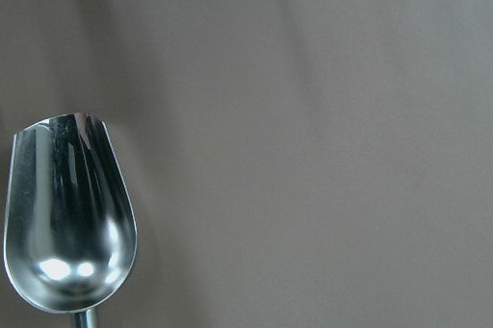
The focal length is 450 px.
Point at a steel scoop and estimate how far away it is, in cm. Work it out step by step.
Position in the image: (70, 226)
Edges: (4, 252), (135, 252)
Apparent size = 135 - 4 = 131 px
Actual size ≈ 9.5 cm
Depth = focal length · actual size / apparent size = 450 · 9.5 / 131 = 32.6 cm
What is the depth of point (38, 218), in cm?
33.2
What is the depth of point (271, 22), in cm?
35.9
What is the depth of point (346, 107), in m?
0.36
